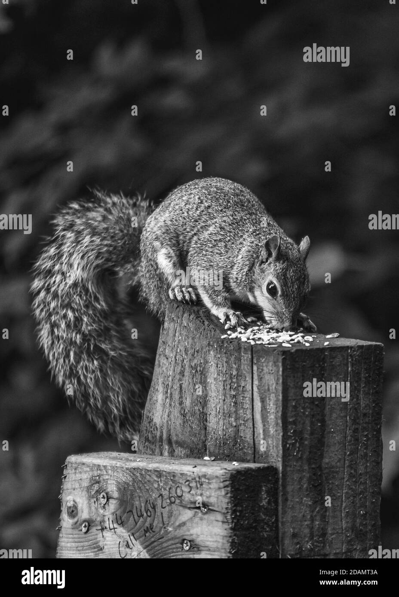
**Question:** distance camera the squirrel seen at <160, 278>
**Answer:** about 39.5 inches

